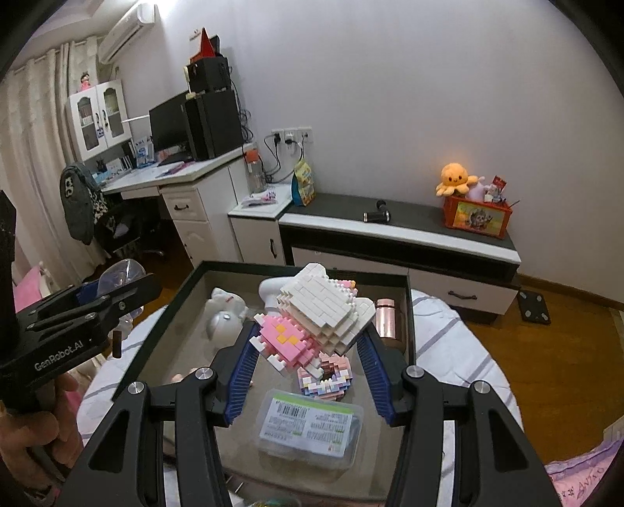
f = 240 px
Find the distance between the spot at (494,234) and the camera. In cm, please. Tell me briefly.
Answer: Relative to the camera, the spot at (494,234) sits at a depth of 87.9 cm.
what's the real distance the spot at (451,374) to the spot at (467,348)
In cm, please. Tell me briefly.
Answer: Going straight from the spot at (451,374) to the spot at (467,348) covers 4.3 cm.
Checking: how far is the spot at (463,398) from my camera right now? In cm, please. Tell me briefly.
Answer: The camera is separated from the spot at (463,398) by 6.0 cm.
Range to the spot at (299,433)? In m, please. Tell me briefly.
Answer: Seen from the camera, the spot at (299,433) lies at a depth of 0.162 m.
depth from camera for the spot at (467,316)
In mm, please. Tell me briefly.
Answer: Relative to the camera, the spot at (467,316) sits at a depth of 1020 mm.
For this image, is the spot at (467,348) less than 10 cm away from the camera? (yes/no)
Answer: no
